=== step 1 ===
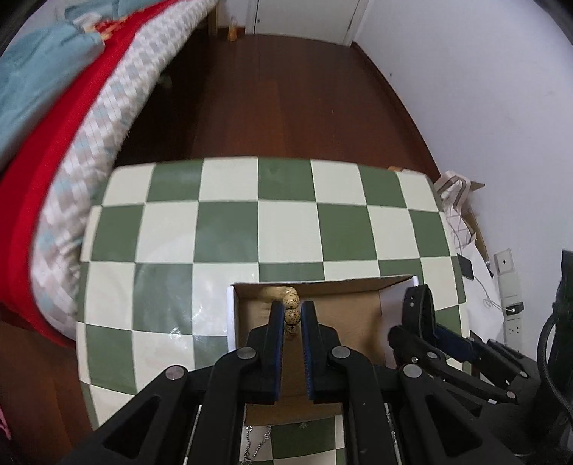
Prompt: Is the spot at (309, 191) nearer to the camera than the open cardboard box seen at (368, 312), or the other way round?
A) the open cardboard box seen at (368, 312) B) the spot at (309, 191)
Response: A) the open cardboard box seen at (368, 312)

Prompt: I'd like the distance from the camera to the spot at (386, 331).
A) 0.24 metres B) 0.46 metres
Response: A) 0.24 metres

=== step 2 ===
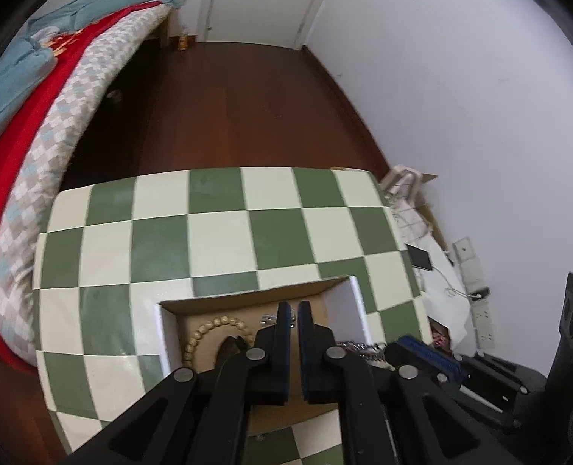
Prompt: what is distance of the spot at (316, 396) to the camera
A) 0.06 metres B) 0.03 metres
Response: A) 0.06 metres

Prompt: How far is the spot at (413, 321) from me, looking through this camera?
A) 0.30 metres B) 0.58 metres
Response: A) 0.30 metres

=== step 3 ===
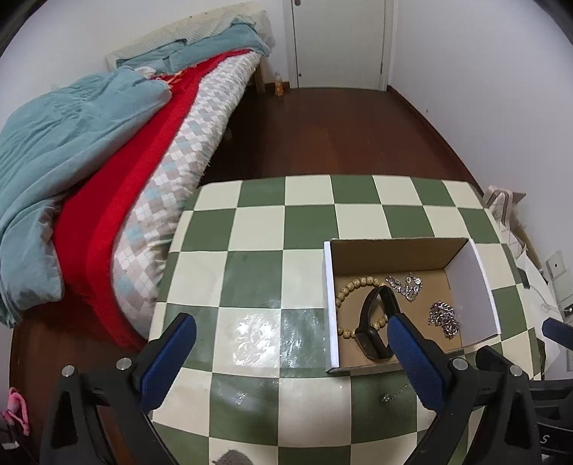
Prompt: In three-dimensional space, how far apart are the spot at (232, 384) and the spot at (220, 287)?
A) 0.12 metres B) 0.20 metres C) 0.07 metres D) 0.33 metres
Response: A) 0.12 metres

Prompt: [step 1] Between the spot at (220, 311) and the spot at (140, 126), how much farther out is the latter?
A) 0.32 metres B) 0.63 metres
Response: B) 0.63 metres

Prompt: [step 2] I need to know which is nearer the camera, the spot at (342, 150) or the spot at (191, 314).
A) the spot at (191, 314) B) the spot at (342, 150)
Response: A) the spot at (191, 314)

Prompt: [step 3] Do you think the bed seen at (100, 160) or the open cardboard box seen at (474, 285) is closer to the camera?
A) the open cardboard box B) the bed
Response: A) the open cardboard box

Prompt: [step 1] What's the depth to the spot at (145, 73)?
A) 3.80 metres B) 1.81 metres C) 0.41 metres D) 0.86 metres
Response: C) 0.41 metres

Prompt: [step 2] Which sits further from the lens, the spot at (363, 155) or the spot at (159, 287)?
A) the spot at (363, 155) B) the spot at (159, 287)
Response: A) the spot at (363, 155)

